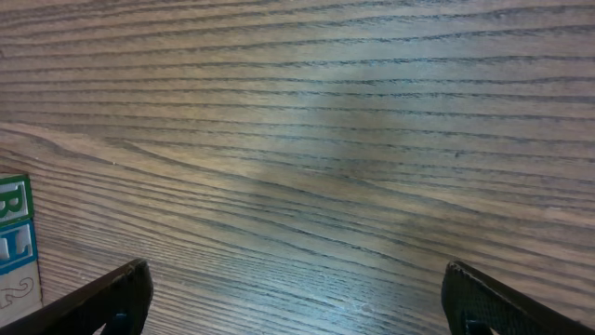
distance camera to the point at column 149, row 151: 7 inches
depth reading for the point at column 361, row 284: 6 inches
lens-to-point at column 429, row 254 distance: 6 inches
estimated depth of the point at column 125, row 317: 3 inches
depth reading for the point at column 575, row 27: 5 inches
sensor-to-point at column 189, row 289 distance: 7 inches
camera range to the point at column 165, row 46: 7 inches
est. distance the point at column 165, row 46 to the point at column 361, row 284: 7 inches
